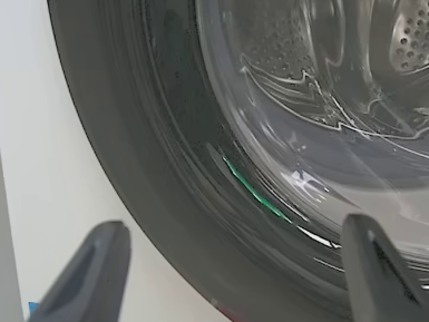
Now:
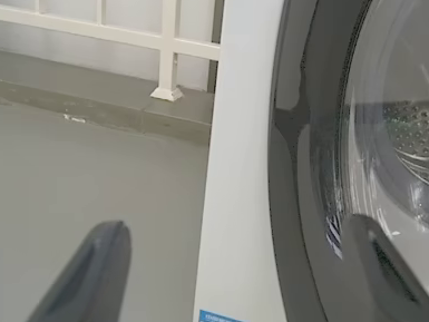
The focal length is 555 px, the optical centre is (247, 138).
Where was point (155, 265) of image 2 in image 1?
out of view
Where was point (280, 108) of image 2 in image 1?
[73, 38]
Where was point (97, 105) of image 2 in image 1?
out of view
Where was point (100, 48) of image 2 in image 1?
out of view
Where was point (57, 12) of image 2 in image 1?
out of view
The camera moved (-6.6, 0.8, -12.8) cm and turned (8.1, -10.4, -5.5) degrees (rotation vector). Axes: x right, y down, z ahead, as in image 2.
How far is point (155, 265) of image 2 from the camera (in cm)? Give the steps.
Same point in image 1: out of view, so can't triangulate
Estimated depth ~ 88.9 cm
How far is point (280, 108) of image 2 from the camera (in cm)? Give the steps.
Same point in image 1: (73, 38)
Lens distortion: small
Without the rotation = (73, 38) rotated by (-8.1, 10.4, 5.5) degrees = (187, 109)
Disparity in x = 187 - 280 = -93 px
Pixels from centre = 187 - 247 = -60 px
Depth = (focal length * move right - pixels from centre * move ahead) / disparity = (555 * (-6.6) - (-60) * (-12.8)) / (-93) = (-3663 - 768) / (-93) = -4431 / (-93) = 47.6 cm
